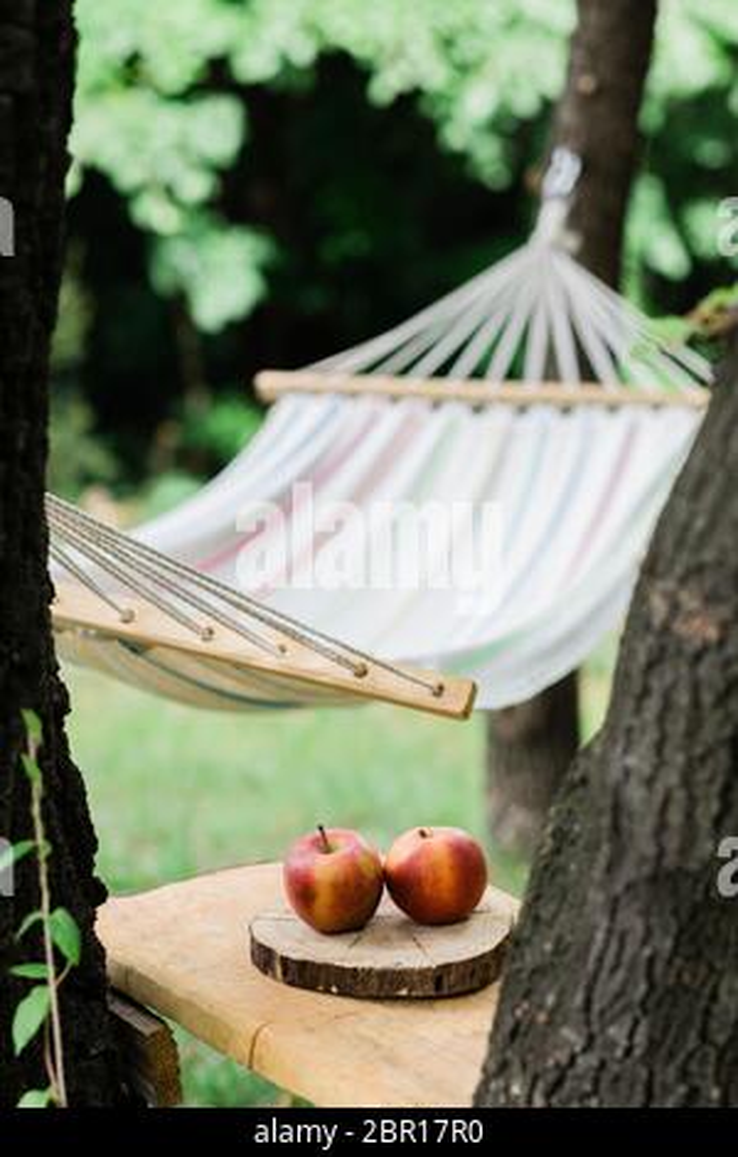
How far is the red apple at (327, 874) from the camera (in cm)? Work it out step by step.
Edge pixels: (333, 828), (333, 935)
Actual size ≈ 10.4 cm
Size in the image = 935 - 828 = 107 px
Focal length ≈ 2850 px
Depth = focal length * actual size / size in the image = 2850 * 10.4 / 107 = 277.0 cm
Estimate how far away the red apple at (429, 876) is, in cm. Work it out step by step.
Edge pixels: (384, 875), (487, 875)
Actual size ≈ 10.1 cm
Size in the image = 487 - 384 = 103 px
Depth = focal length * actual size / size in the image = 2850 * 10.1 / 103 = 279.5 cm
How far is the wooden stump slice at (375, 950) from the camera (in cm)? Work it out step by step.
Edge pixels: (249, 957), (510, 935)
Actual size ≈ 25.2 cm
Size in the image = sqrt((510 - 249)^2 + (957 - 935)^2) = 262 px
Depth = focal length * actual size / size in the image = 2850 * 25.2 / 262 = 274.1 cm
